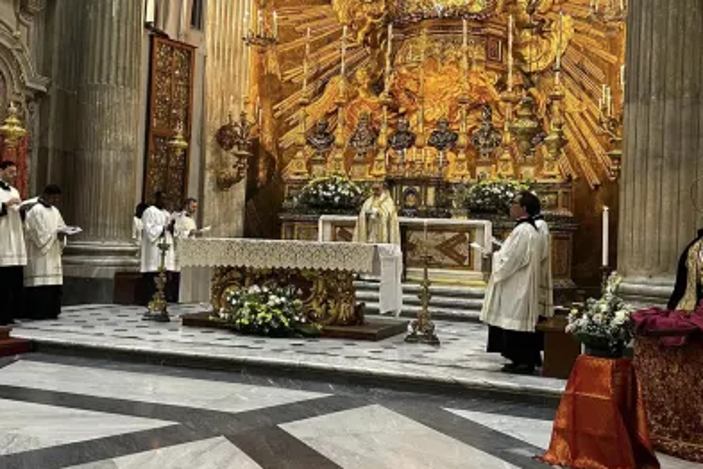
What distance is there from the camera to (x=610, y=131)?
14.7 m

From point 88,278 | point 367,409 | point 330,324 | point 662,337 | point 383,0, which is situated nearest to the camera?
point 662,337

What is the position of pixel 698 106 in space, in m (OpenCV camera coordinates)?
(2.71, -1.00, 6.86)

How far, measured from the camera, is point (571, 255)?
14.5 m

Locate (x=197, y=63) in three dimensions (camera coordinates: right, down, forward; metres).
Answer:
(-2.86, -3.18, 16.04)

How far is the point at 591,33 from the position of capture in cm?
1570

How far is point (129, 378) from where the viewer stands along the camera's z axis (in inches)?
291

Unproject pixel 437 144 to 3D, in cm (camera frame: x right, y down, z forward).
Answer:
(159, -168, 1614)

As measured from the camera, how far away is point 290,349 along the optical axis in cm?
870

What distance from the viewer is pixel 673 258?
6.82m

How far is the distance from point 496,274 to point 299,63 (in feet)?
36.3

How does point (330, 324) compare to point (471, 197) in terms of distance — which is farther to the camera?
point (471, 197)

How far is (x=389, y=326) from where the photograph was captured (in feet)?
34.3

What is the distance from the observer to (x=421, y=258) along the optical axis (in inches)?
576

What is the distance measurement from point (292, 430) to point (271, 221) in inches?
472

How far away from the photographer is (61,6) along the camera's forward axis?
13042 millimetres

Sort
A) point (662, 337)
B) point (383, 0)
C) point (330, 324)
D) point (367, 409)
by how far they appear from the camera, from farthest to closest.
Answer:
1. point (383, 0)
2. point (330, 324)
3. point (367, 409)
4. point (662, 337)

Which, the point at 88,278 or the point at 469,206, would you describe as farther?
the point at 469,206

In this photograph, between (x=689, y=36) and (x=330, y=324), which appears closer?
(x=689, y=36)

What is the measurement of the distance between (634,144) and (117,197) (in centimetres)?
800

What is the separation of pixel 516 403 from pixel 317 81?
39.2 feet

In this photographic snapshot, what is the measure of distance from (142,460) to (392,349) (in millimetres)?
4564

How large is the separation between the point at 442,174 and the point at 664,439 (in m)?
10.7
